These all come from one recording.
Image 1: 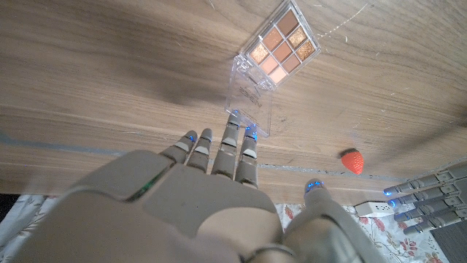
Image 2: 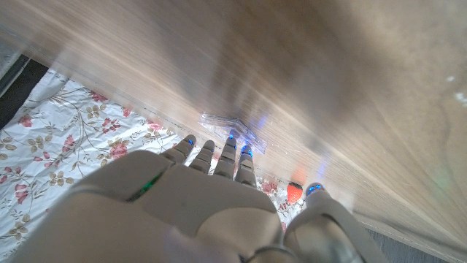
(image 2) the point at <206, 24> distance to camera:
3 inches
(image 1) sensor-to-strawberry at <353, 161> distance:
14 inches
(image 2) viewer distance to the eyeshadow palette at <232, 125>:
7 inches
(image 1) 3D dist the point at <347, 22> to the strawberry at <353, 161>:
11 inches
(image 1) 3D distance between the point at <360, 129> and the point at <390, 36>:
7 inches
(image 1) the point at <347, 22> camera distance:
7 inches
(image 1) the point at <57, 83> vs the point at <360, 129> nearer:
The point at <57, 83>
